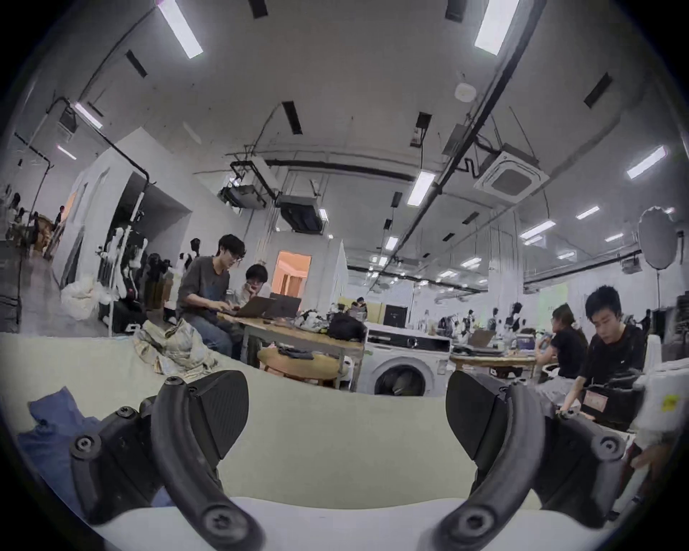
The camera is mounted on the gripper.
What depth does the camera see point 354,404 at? Roughly 27.8 in.
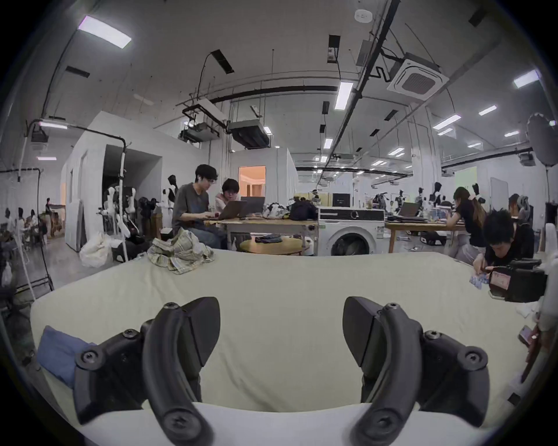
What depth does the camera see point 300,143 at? Roughly 303.4 in.
